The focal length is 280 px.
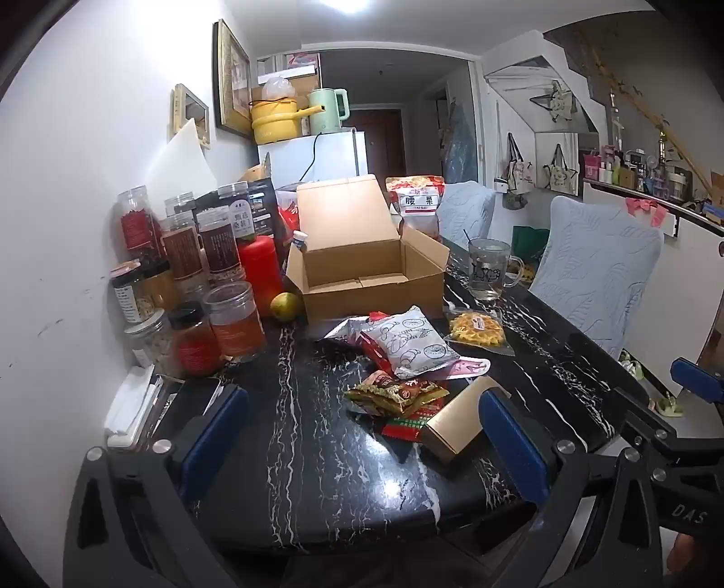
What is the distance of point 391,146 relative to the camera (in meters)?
3.657

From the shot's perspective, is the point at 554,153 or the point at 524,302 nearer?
the point at 524,302

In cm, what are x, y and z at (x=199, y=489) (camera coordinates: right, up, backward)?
(-5.0, -5.7, -6.1)

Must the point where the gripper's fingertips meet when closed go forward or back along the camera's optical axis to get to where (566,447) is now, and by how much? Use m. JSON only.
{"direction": "back", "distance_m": 0.071}

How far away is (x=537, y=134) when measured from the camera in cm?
178.3

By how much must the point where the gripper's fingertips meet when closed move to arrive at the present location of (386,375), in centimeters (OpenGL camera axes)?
(2.8, -4.1, -16.5)

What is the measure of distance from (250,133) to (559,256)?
1422 millimetres

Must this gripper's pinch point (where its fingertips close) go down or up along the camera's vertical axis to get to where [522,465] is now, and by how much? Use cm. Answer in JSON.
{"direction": "down", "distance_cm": 1.7}

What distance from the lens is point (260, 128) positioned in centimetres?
103.0

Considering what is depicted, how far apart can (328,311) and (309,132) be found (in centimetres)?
124.5

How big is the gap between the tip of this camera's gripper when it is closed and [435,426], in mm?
146

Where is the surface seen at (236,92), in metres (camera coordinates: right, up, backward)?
(-0.535, 0.919, -0.845)

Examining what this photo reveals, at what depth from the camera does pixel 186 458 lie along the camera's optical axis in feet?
0.200

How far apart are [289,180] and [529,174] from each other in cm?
204.0

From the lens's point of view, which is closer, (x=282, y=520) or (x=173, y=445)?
(x=173, y=445)

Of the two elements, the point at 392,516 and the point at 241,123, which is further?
the point at 241,123

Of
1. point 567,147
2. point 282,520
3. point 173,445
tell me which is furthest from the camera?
point 567,147

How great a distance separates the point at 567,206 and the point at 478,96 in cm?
163.9

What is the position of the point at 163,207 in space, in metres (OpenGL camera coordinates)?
(-0.385, 0.191, -0.416)

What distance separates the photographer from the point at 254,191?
563 millimetres

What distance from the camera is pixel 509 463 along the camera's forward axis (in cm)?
7.7

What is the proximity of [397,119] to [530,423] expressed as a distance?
14.551ft

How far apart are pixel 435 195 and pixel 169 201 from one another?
0.670 meters

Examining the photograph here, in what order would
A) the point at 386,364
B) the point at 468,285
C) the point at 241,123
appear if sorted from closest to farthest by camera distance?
the point at 386,364, the point at 468,285, the point at 241,123

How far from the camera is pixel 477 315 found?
0.426 meters

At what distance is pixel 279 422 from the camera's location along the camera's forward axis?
30.5 cm

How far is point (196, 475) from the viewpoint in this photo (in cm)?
6.2
